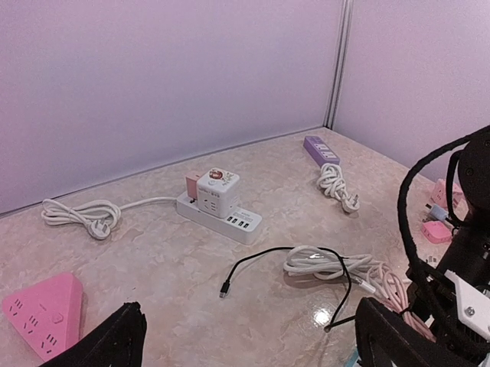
**Question:** Determine whether the white multi-socket block located at (218,183) is narrower than 4.3in.
**Answer:** yes

**Question:** Find the depth of the white multi-socket block located at (218,183). Use inches. Roughly is fine. Just the number.
**Answer:** 17

